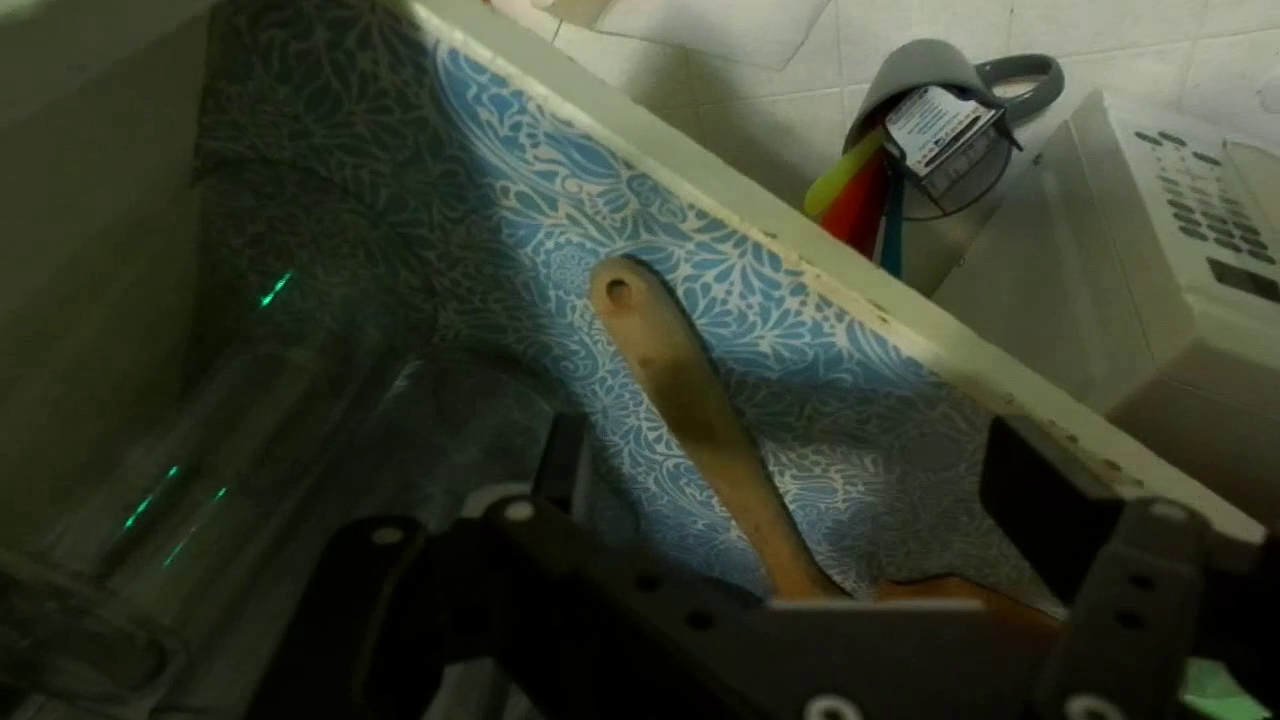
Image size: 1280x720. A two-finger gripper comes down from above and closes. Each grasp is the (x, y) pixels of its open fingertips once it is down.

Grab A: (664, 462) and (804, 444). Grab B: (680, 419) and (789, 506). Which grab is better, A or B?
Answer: A

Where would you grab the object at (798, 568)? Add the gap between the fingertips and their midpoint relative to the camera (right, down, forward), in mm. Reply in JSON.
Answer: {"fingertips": [[679, 460], [787, 450]], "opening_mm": 42, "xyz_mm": [32, 34, 271]}

